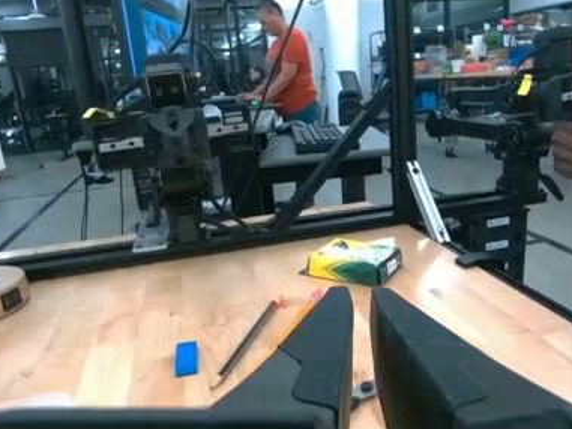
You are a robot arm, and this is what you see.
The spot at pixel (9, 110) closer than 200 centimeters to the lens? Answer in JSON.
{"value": false}
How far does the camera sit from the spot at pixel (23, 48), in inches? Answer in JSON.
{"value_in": 173.5}
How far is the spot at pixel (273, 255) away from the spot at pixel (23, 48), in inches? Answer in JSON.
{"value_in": 180.3}
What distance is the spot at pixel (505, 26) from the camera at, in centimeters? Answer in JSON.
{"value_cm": 453.3}
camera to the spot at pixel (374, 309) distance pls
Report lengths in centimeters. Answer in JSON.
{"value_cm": 9.6}
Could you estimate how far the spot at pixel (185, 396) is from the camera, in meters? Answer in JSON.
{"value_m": 0.413}
